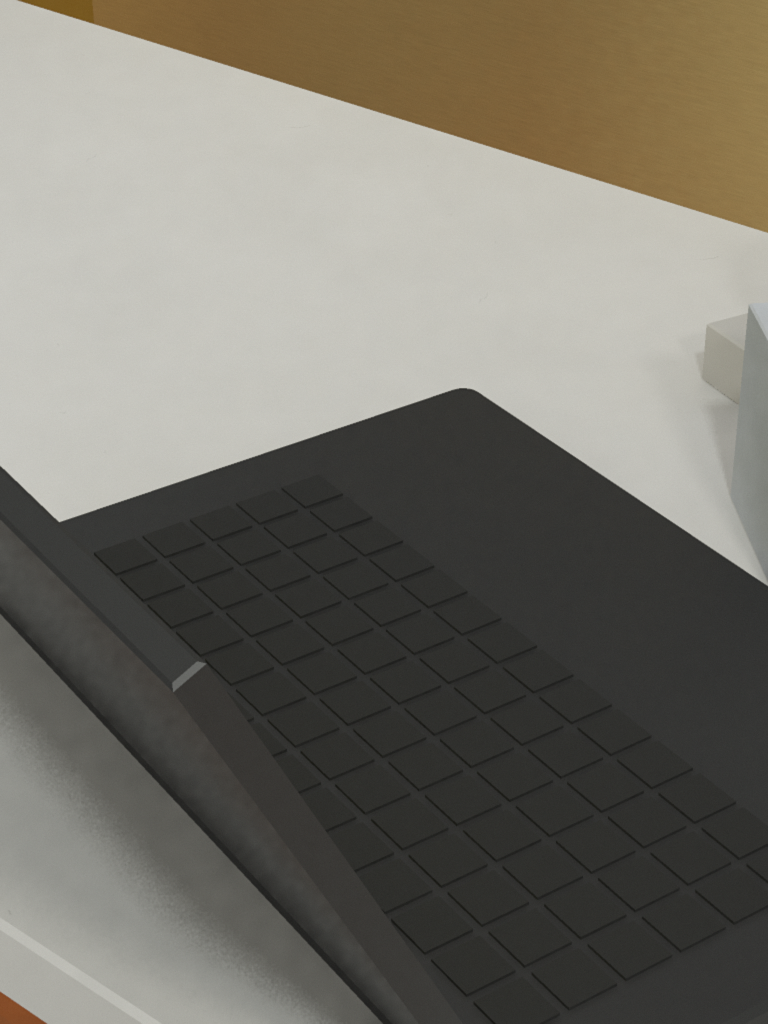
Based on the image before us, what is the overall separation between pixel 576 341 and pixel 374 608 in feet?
0.759

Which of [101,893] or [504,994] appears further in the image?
[101,893]

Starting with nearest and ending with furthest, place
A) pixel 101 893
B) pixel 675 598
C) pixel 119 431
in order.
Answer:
pixel 101 893 → pixel 675 598 → pixel 119 431

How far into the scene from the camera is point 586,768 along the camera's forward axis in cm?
64.8

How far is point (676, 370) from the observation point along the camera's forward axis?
885mm

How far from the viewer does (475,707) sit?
673 mm

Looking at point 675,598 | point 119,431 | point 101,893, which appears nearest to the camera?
point 101,893

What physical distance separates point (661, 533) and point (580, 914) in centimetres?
19.9

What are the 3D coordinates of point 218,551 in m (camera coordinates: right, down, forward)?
(-0.057, 0.014, 0.749)

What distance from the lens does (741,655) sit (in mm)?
696

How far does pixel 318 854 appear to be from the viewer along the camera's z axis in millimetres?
437

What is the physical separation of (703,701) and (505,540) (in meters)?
0.109

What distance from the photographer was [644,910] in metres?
0.595

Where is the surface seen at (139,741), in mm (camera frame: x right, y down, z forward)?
(-69, 64, 609)

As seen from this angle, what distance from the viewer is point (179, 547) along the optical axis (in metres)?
0.750

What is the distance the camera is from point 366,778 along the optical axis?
2.108ft

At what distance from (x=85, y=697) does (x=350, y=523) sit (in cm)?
12.3

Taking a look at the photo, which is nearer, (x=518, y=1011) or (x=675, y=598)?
(x=518, y=1011)

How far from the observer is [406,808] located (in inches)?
24.83

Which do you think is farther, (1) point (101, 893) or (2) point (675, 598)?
(2) point (675, 598)

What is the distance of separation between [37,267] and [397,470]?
0.835 feet

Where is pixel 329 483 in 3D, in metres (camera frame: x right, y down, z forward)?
(-0.020, -0.010, 0.786)

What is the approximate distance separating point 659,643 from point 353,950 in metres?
0.241
